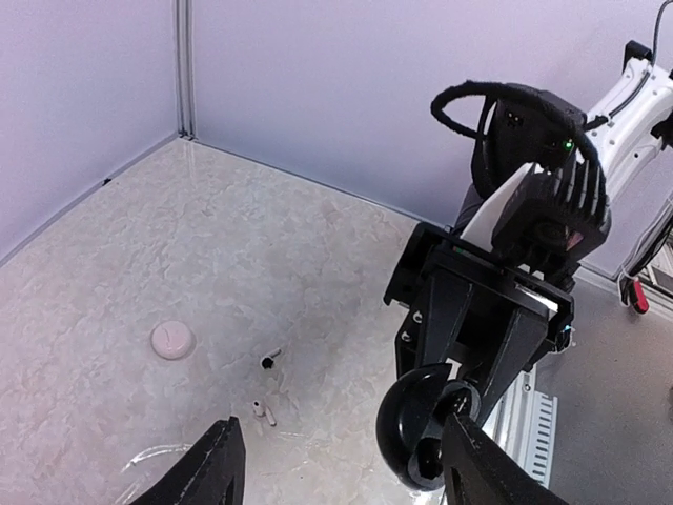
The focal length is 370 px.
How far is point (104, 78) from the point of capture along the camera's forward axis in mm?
541

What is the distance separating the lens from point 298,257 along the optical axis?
1.782ft

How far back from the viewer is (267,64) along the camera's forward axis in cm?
65.5

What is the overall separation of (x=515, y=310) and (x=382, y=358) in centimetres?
29.7

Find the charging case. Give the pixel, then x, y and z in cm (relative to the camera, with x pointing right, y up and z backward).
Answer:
(413,430), at (2.7, -6.2, -11.8)

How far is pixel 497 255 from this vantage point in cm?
18.3

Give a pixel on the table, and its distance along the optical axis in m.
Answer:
(210, 242), 0.540 m

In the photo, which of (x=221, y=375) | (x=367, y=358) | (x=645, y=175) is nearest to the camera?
(x=221, y=375)

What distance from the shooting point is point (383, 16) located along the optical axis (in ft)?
1.716

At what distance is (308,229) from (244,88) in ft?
1.183

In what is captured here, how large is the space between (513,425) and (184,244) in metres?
0.517

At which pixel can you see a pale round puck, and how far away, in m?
(171, 340), 0.395 m

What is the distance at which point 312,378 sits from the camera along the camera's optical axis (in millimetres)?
408

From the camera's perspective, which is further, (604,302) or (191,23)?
(191,23)

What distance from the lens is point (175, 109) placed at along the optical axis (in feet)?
2.502

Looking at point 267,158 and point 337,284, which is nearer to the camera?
point 337,284

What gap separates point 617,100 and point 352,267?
40.7cm

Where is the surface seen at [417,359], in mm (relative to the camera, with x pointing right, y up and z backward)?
(35, -47, -157)

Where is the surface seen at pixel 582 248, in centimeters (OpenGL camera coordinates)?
(9.1, 0.2, -11.7)

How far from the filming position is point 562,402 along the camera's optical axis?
409mm
